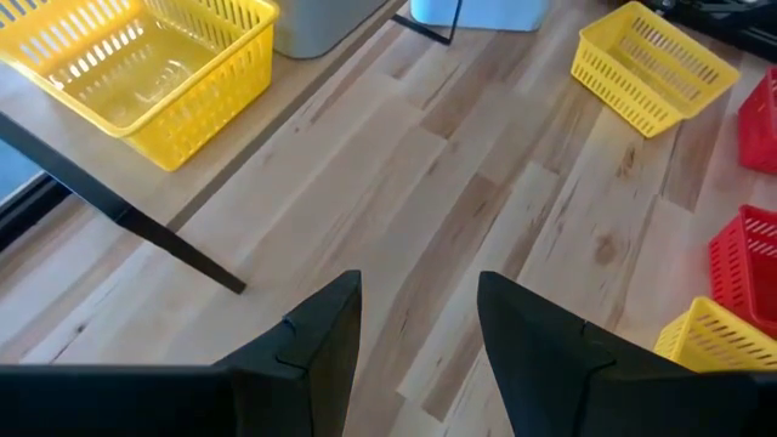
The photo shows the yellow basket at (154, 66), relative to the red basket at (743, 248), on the left.
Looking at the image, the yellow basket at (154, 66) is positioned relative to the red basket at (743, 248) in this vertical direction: up.
